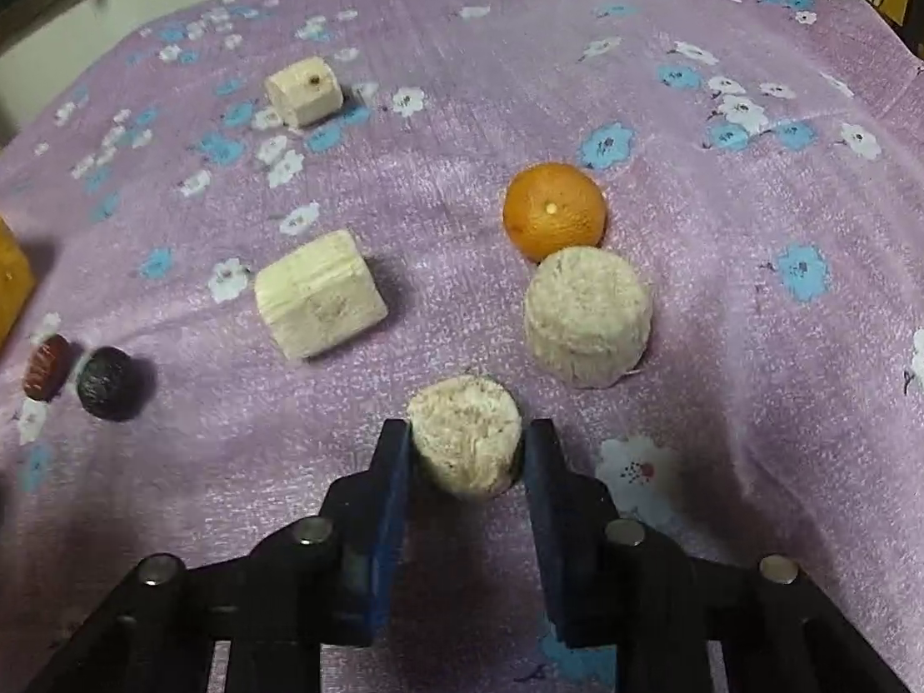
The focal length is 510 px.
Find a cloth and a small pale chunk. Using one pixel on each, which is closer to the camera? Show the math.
Cloth: pixel (762, 276), depth ≈ 14.0 cm
Small pale chunk: pixel (466, 446), depth ≈ 11.2 cm
Depths: 11.2 < 14.0
Closer: small pale chunk
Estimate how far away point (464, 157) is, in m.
0.197
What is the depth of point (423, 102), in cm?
23.1
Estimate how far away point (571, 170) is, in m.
0.149
